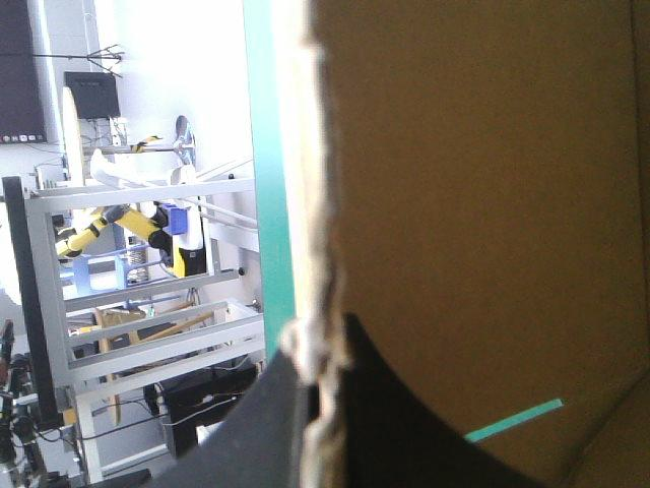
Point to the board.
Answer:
(488, 203)

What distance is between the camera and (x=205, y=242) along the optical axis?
3.360 meters

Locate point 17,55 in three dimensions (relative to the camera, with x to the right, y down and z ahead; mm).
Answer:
(-2461, -1329, 4122)

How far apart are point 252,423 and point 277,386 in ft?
0.037

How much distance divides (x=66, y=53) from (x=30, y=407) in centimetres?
313.1

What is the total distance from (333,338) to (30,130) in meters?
4.842

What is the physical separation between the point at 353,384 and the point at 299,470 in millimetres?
24

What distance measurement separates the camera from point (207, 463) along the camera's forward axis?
64 mm

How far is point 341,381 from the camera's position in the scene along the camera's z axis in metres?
0.087

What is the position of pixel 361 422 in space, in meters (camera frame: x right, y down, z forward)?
(0.006, 0.030, 0.073)

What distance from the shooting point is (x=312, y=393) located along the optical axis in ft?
0.275

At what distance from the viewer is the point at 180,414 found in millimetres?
3171

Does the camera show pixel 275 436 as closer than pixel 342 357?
Yes

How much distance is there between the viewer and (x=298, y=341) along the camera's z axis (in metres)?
0.100

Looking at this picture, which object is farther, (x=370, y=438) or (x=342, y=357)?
(x=342, y=357)

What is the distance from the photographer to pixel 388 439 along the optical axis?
0.068 metres

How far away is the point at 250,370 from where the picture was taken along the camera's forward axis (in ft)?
11.095
